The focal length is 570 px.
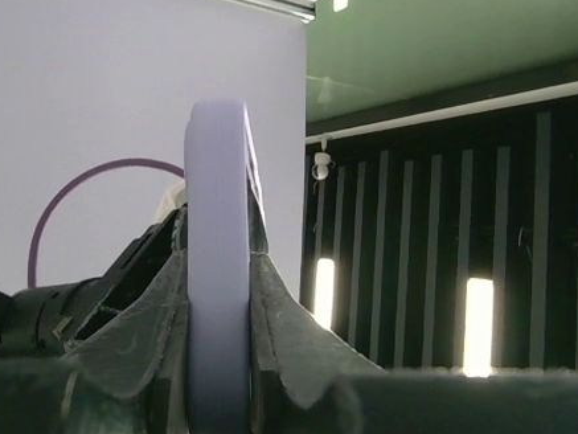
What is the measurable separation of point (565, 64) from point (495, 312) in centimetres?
84.7

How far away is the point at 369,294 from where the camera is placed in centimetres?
264.8

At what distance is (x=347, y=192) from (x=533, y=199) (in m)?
0.989

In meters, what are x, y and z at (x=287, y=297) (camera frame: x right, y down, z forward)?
(-0.001, 0.015, 0.108)

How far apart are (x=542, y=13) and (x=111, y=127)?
4.104ft

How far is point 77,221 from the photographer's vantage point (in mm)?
848

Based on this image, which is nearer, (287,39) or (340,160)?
(287,39)

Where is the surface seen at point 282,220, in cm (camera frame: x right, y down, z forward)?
(-1.5, 0.5, 103.3)

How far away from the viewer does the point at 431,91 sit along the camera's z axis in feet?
7.266

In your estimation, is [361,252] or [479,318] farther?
[361,252]

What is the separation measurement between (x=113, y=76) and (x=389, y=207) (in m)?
1.849

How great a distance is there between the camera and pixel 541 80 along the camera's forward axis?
1893 millimetres

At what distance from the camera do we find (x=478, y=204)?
2193 millimetres

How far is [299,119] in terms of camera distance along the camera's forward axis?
3.476 feet

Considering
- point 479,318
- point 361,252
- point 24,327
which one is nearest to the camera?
point 24,327

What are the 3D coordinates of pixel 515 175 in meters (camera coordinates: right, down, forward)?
(0.779, -0.147, 2.059)

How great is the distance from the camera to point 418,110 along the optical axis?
227.5cm

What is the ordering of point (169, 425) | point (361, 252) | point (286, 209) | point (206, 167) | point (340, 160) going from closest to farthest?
point (169, 425) < point (206, 167) < point (286, 209) < point (361, 252) < point (340, 160)

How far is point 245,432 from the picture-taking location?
0.319ft

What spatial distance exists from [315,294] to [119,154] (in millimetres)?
2192

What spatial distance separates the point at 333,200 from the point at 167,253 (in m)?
2.652

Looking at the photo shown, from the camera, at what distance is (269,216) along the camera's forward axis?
3.347 feet

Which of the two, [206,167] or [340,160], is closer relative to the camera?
[206,167]
